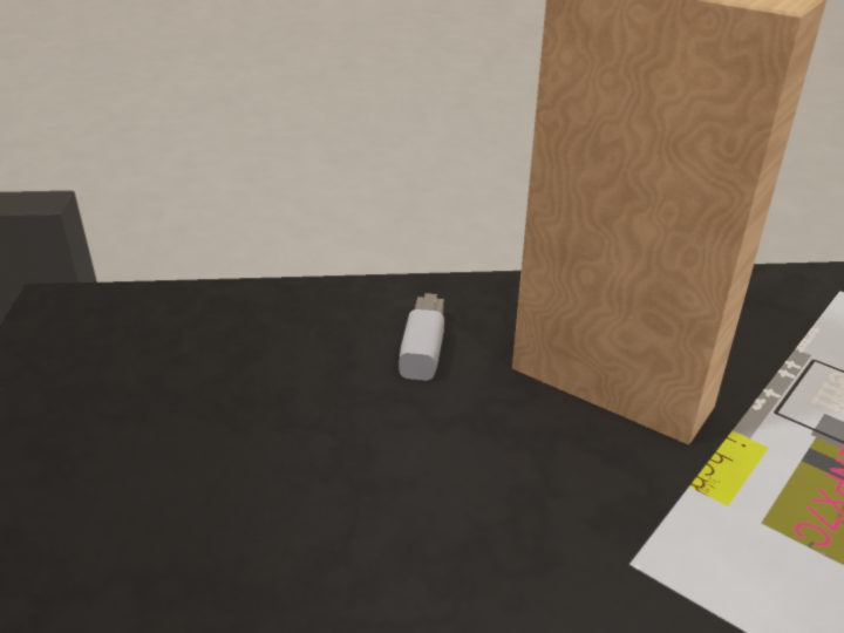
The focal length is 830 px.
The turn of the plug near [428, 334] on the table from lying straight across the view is 83°.
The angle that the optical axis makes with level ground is 35°.
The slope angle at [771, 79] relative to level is 90°.
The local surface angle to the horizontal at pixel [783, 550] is 0°.
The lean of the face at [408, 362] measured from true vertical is 0°.
